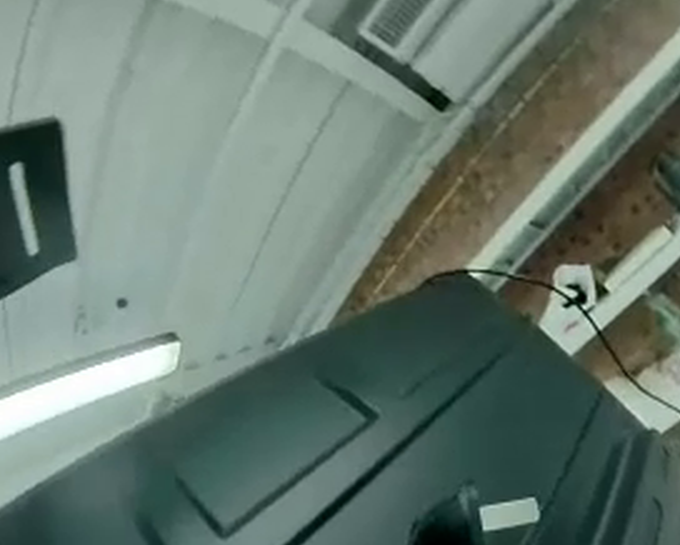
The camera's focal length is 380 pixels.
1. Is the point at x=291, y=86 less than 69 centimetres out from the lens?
no
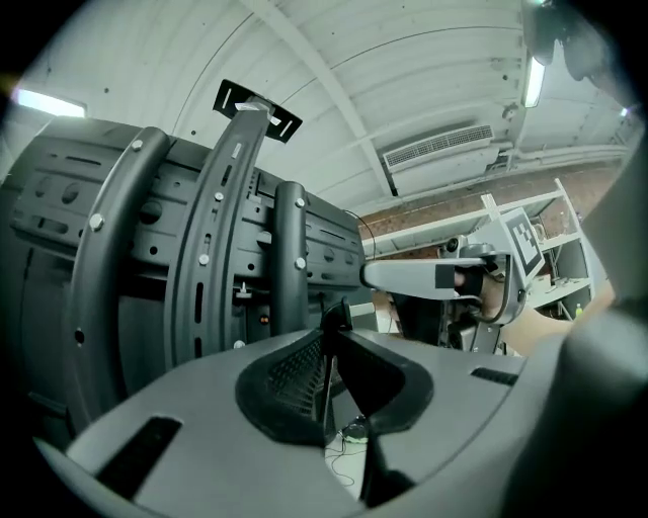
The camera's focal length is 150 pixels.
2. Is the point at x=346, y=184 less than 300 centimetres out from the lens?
yes
